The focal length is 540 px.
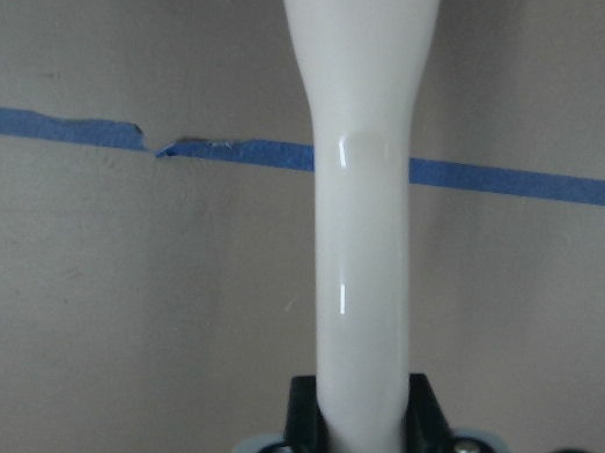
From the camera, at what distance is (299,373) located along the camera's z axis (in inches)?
9.21

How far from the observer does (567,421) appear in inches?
9.51

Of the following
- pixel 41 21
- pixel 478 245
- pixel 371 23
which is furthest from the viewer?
pixel 478 245

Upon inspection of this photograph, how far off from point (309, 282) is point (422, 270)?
0.149 ft

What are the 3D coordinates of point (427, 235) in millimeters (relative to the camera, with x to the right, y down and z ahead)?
(48, 3, 206)

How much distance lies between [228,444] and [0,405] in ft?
0.338

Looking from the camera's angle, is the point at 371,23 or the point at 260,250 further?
the point at 260,250

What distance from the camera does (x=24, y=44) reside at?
0.596 ft

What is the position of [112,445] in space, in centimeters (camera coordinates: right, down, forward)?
(-8.8, 10.1, 25.2)

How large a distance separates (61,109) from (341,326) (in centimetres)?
12.8

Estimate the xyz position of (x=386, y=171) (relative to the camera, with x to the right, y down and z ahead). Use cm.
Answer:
(2.0, -1.3, 12.9)

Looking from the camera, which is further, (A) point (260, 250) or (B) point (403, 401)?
(A) point (260, 250)

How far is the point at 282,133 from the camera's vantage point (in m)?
0.192

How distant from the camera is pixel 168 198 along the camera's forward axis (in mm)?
203

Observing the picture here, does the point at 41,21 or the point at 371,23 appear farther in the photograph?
the point at 41,21

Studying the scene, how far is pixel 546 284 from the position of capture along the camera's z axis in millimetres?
214

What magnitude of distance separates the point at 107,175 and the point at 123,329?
0.068 meters

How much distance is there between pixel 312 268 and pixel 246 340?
4.4 cm

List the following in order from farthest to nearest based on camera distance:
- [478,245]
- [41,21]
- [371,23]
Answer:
[478,245]
[41,21]
[371,23]

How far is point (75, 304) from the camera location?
222mm

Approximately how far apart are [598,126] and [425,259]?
0.258 feet

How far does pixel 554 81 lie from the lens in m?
0.182

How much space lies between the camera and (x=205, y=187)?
0.201 m
